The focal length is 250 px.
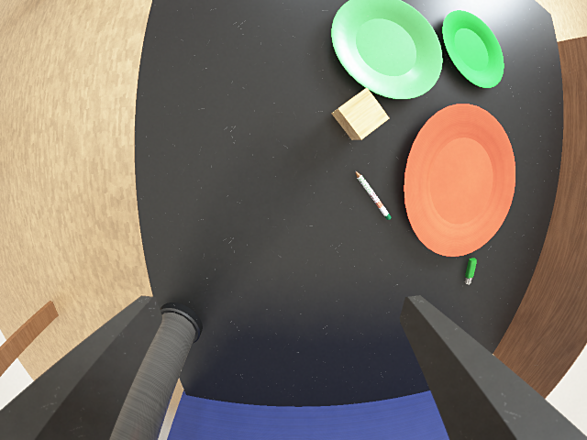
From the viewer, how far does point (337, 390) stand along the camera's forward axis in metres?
0.48

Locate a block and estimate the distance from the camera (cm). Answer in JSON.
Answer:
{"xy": [360, 115], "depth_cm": 26.4}

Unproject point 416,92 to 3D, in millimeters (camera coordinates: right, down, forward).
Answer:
(169, -176, 278)

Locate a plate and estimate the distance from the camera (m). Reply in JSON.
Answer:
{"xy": [387, 47], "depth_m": 0.271}

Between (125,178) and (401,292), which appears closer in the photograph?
(401,292)

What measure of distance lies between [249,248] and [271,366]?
0.27m

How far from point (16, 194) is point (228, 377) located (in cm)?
195.9

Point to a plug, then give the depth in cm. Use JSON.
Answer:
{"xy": [470, 270], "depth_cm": 37.5}

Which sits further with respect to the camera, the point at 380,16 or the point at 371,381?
the point at 371,381

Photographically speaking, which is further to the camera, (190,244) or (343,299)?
(343,299)

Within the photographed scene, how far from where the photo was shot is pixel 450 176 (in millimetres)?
329

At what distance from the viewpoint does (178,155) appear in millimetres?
316

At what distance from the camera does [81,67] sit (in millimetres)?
767

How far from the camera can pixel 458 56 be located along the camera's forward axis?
0.27 metres

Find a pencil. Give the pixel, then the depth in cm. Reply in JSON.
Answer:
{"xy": [372, 195], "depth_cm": 33.3}

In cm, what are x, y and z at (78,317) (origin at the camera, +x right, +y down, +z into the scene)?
(-159.6, 72.5, 123.2)

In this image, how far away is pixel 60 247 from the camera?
1.06 meters

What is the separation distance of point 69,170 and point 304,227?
139.5 centimetres

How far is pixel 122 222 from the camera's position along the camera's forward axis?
1.03m

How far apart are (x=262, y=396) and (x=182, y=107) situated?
1.996 ft

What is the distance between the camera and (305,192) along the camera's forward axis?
337mm
